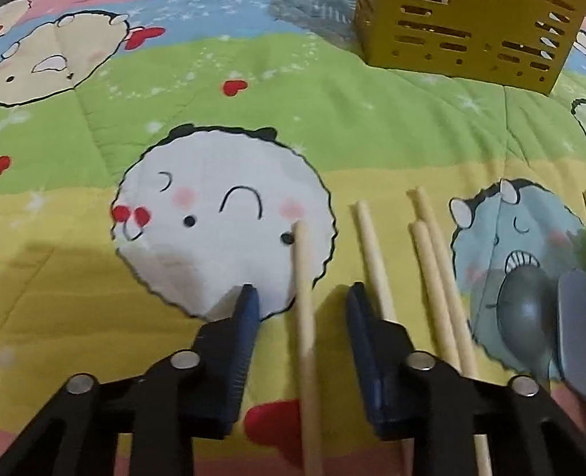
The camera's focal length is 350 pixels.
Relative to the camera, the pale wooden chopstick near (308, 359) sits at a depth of 0.113 m.
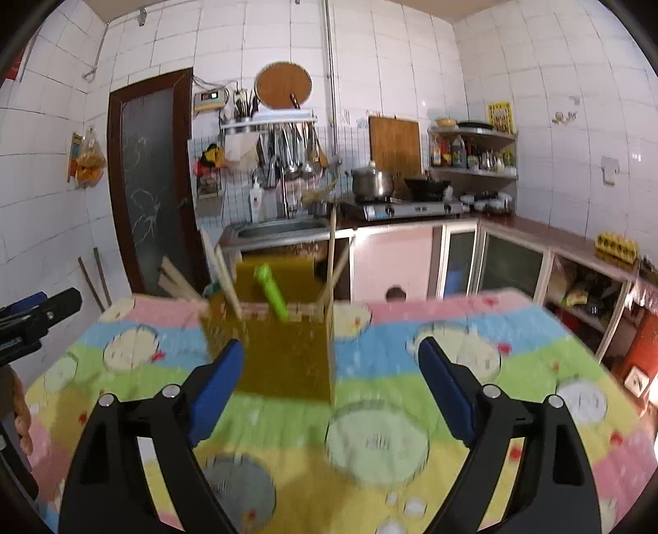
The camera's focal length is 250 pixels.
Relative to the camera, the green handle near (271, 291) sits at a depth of 0.302 m.
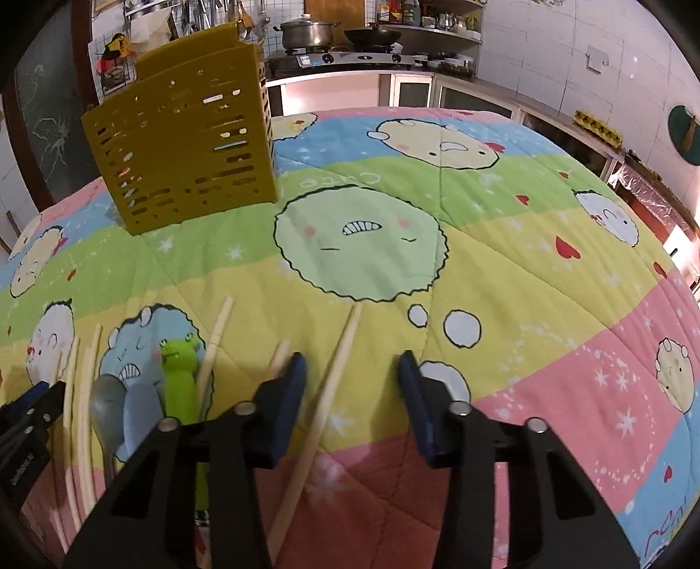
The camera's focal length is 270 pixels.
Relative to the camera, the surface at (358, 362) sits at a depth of 0.122 m.
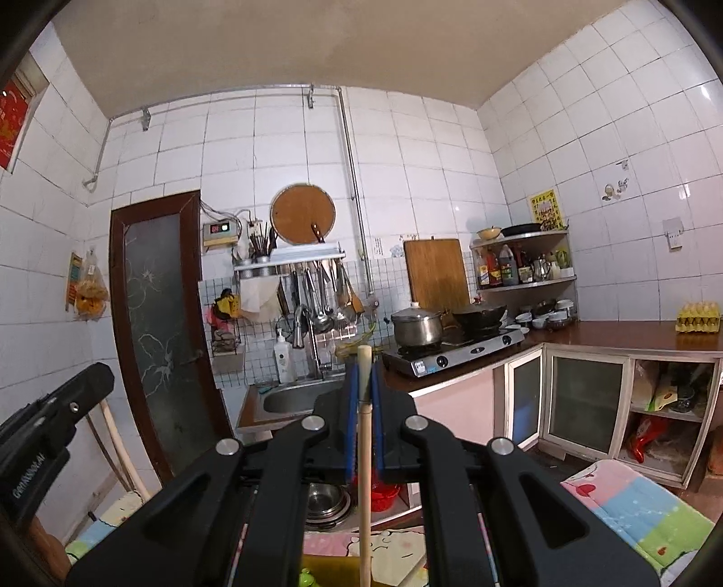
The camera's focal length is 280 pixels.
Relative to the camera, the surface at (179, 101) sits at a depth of 1.253 m.
